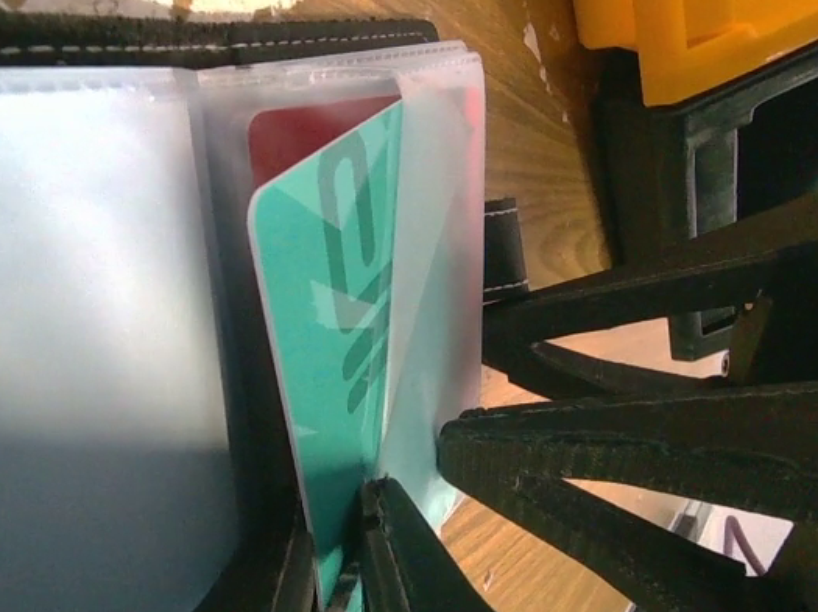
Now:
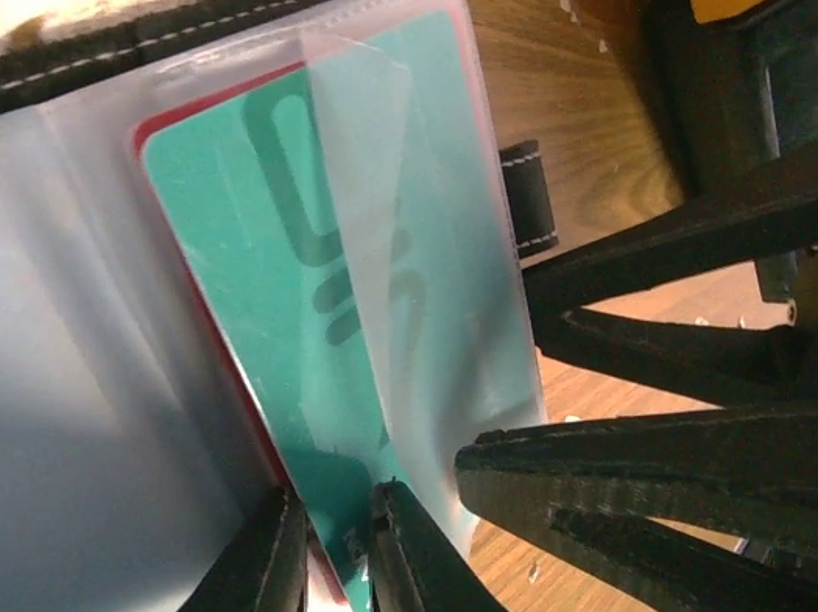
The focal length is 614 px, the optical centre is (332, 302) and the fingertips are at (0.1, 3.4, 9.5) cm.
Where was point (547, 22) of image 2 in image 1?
[530, 85]
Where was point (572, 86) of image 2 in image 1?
[543, 143]
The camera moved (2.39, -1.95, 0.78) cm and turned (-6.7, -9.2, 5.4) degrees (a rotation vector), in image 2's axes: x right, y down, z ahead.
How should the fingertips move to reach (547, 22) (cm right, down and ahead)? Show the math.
Same point in image 1: (530, 85)
Lens distortion: small
Corrected for the turn = (530, 85) rotated by (6.7, 9.2, -5.4) degrees = (632, -43)
Disparity in x = 632 - 547 = 85 px
Pixels from centre = 632 - 332 = 300 px
Depth = (focal length * move right - pixels from centre * move ahead) / disparity = (614 * 2.39 - 300 * 0.78) / 85 = (1467.46 - 234) / 85 = 1233.46 / 85 = 14.5 cm
Right of the camera = (x - centre x) * depth / focal length = (547 - 332) * 14.5 / 614 = 5.1 cm
Down from the camera = (y - centre y) * depth / focal length = (22 - 302) * 14.5 / 614 = -6.6 cm
Offset = (right, down, depth) - fingertips = (5.1, -6.6, 14.5) - (0.1, 3.4, 9.5) = (5.0, -10.0, 5.0) cm
Is that point where the fingertips would close? no
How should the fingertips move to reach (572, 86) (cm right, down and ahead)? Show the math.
Same point in image 1: (543, 143)
Lens distortion: small
Corrected for the turn = (543, 143) rotated by (6.7, 9.2, -5.4) degrees = (651, 22)
Disparity in x = 651 - 572 = 79 px
Pixels from centre = 651 - 332 = 319 px
Depth = (focal length * move right - pixels from centre * move ahead) / disparity = (614 * 2.39 - 319 * 0.78) / 79 = (1467.46 - 248.82) / 79 = 1218.64 / 79 = 15.4 cm
Right of the camera = (x - centre x) * depth / focal length = (572 - 332) * 15.4 / 614 = 6.0 cm
Down from the camera = (y - centre y) * depth / focal length = (86 - 302) * 15.4 / 614 = -5.4 cm
Offset = (right, down, depth) - fingertips = (6.0, -5.4, 15.4) - (0.1, 3.4, 9.5) = (5.9, -8.8, 5.9) cm
Is that point where the fingertips would close? no
